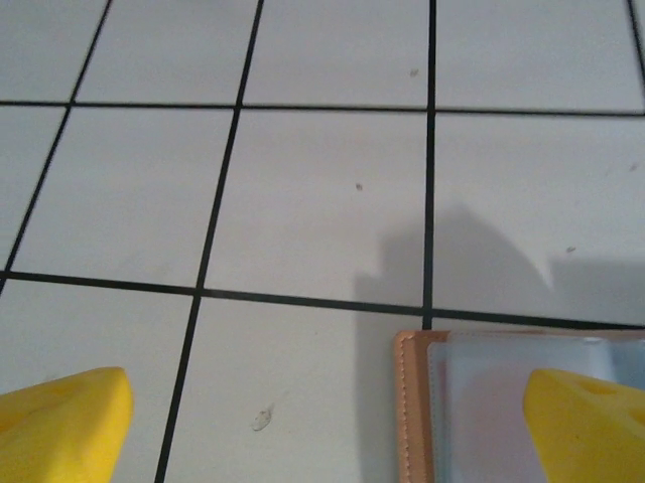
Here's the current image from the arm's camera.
The horizontal offset in the image from the tool tip to the tile near (320, 216) is 2 mm to the left.
In the pointing direction, the distance still to close between the jaws and the tile near (320, 216) is 102 mm.
